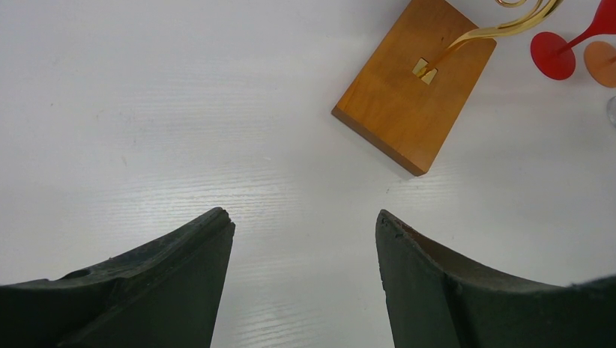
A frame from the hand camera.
quick q: the spot at pixel <456, 206> farther from cam than the spot at pixel <85, 221>?
[A] Yes
[B] No
[A] Yes
quick q: the spot at pixel <580, 111> farther from cam than the spot at pixel <327, 171>?
[A] Yes
[B] No
[A] Yes
quick q: the spot at pixel <265, 179> farther from cam than the spot at pixel <551, 172>?
[A] Yes
[B] No
[B] No
Distance from the spot at pixel <85, 221> to the spot at pixel <456, 206>?
[A] 194 millimetres
[B] 369 millimetres
[B] 369 millimetres
